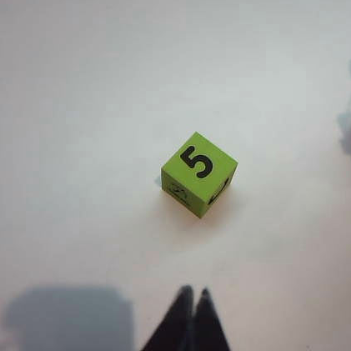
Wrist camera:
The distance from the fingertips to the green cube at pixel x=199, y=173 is 24.5 cm.
